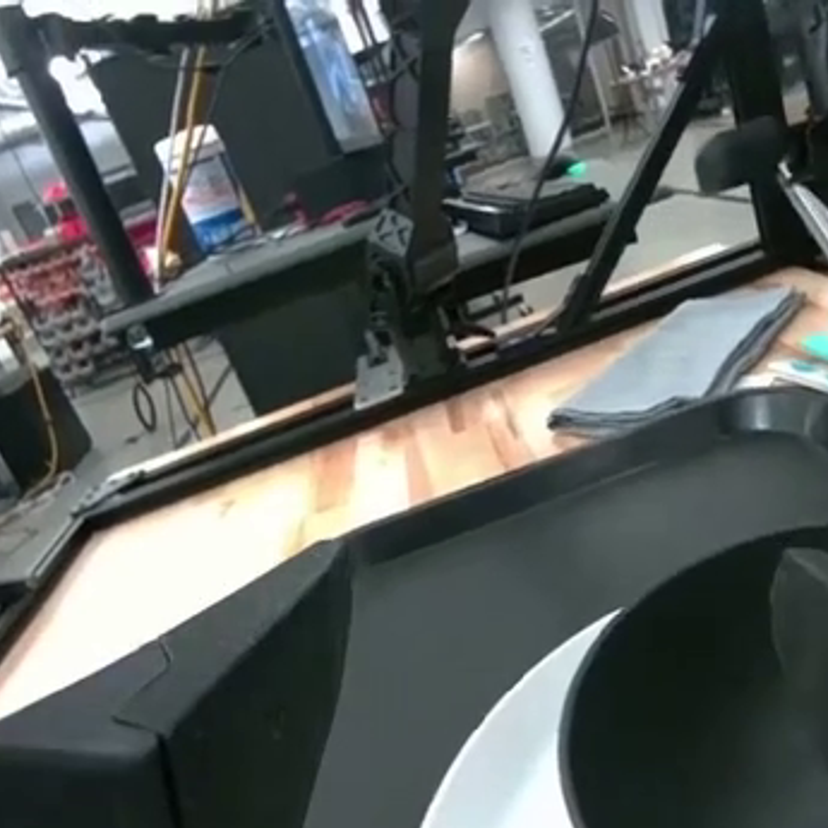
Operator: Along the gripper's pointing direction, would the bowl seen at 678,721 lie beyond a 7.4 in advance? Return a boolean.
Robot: false
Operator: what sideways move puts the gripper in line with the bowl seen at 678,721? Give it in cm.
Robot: I'd say 4.8 cm to the right.
